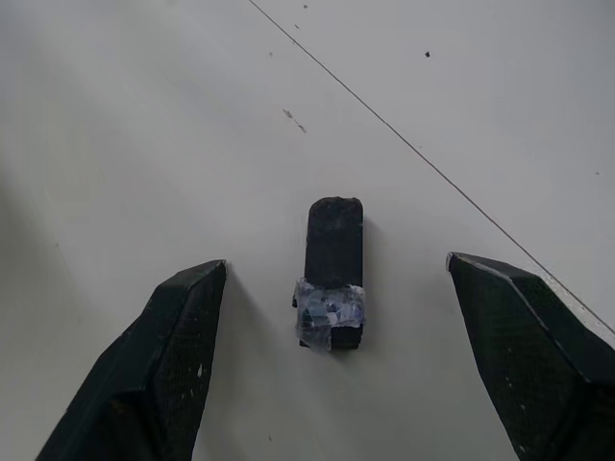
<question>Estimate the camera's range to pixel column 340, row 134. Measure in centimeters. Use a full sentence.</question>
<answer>Seen from the camera, pixel column 340, row 134 lies at a depth of 13.0 centimeters.</answer>
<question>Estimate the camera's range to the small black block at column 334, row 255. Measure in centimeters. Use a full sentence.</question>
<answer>Seen from the camera, the small black block at column 334, row 255 lies at a depth of 9.4 centimeters.</answer>
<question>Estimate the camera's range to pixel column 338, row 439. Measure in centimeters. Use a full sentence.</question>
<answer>Seen from the camera, pixel column 338, row 439 lies at a depth of 8.9 centimeters.</answer>
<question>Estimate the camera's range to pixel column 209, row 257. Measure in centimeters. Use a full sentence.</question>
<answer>Seen from the camera, pixel column 209, row 257 lies at a depth of 10.7 centimeters.</answer>
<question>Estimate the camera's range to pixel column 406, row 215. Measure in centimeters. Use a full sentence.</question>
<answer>Seen from the camera, pixel column 406, row 215 lies at a depth of 11.5 centimeters.</answer>
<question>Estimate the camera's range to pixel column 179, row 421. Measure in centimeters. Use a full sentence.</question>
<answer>Seen from the camera, pixel column 179, row 421 lies at a depth of 6.7 centimeters.</answer>
